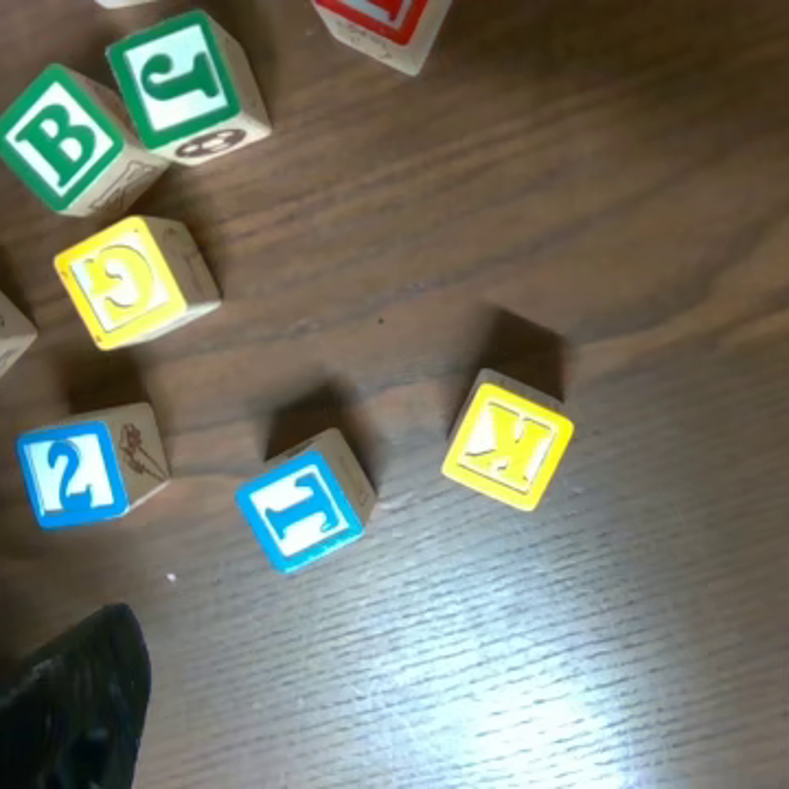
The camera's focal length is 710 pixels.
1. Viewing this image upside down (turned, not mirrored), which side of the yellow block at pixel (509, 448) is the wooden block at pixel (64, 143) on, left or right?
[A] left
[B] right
[B] right
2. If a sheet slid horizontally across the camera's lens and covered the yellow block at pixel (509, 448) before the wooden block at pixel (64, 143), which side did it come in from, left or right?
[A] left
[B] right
[B] right
